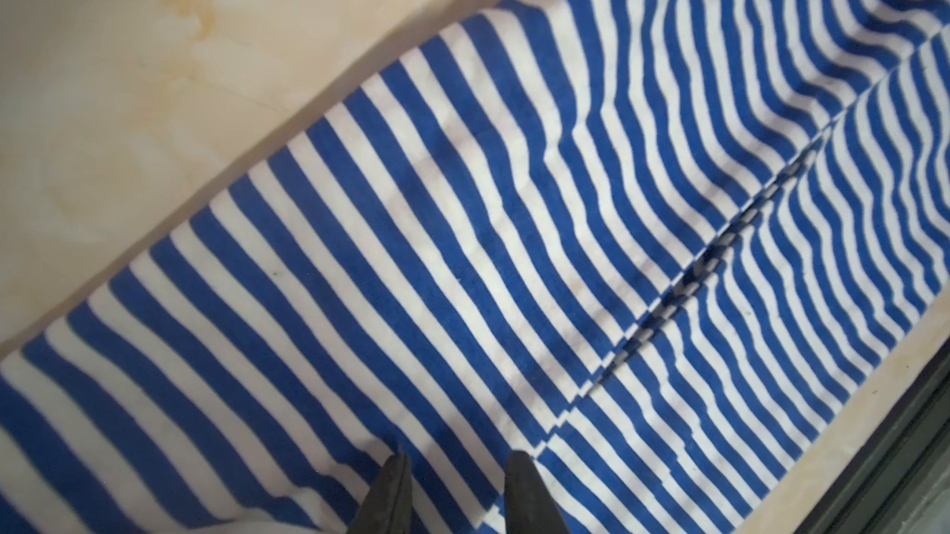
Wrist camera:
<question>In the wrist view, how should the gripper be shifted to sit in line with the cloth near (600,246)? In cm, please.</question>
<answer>4.1 cm to the right and 4.3 cm up</answer>
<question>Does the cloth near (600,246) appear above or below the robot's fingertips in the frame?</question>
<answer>above</answer>
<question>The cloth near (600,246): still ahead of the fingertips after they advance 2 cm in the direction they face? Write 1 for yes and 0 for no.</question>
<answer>1</answer>
